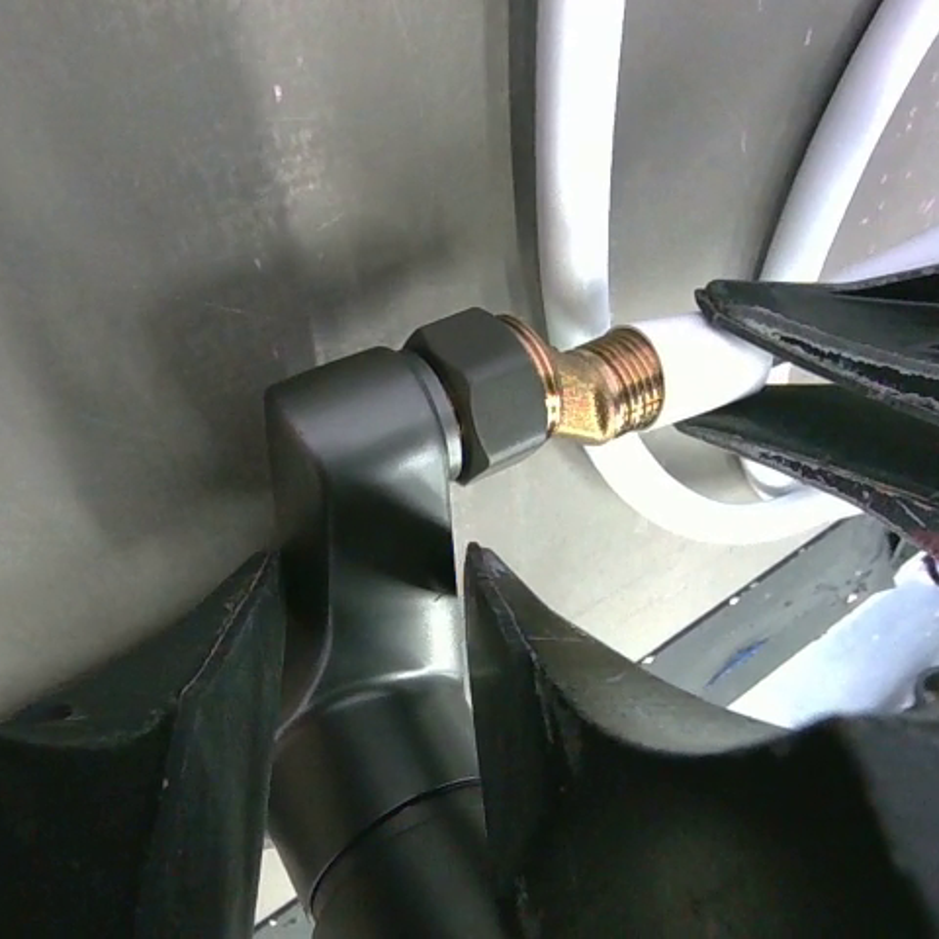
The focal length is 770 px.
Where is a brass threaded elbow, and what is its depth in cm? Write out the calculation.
Location: (605, 382)
Edges: (576, 438), (584, 344)
Apparent size = √((584 - 576)² + (438 - 344)²) = 94 px
Physical size ≈ 1.8 cm
Distance from the camera = focal length × physical size / apparent size = 770 × 1.8 / 94 = 14.7 cm
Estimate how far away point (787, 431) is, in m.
0.15
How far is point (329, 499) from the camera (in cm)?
12.2
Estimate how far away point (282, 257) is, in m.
0.14
